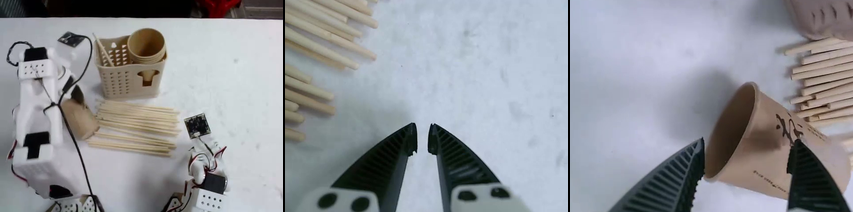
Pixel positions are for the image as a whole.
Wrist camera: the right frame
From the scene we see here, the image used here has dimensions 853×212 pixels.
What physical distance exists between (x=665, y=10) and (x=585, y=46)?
0.074 metres

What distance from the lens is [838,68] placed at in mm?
175

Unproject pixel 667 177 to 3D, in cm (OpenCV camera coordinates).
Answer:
(-1.9, 3.1, 9.9)

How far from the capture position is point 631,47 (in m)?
0.189

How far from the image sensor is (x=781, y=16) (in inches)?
6.74

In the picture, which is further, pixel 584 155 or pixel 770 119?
pixel 584 155

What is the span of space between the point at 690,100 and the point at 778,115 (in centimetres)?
8.4

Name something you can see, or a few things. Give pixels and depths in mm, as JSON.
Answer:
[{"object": "cup", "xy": [773, 146], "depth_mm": 134}]

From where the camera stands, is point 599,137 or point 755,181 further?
point 599,137

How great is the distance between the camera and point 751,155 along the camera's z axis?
130 mm

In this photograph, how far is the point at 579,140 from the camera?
0.217 m

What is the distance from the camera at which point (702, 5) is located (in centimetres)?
17.5

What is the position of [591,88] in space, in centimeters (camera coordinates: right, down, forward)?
(-10.4, -1.5, 20.1)

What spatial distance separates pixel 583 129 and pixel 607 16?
10.4cm

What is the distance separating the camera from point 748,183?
14.3 centimetres

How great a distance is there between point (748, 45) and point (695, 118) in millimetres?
77

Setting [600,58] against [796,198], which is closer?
[796,198]

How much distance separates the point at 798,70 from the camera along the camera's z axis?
0.177 m
